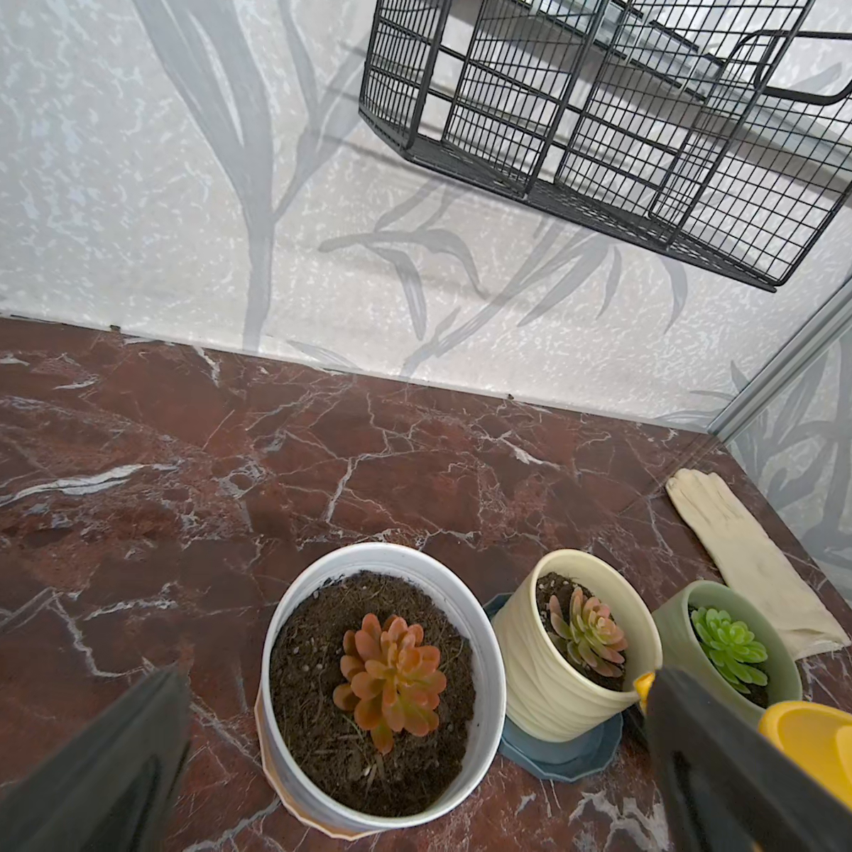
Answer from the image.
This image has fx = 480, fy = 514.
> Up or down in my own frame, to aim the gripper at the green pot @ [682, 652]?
down
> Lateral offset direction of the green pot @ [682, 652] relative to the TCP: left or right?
right
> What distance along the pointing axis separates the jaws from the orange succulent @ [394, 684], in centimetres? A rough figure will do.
10
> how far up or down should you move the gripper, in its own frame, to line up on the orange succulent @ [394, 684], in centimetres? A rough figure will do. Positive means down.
14
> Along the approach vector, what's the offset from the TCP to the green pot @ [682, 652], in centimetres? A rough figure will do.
19
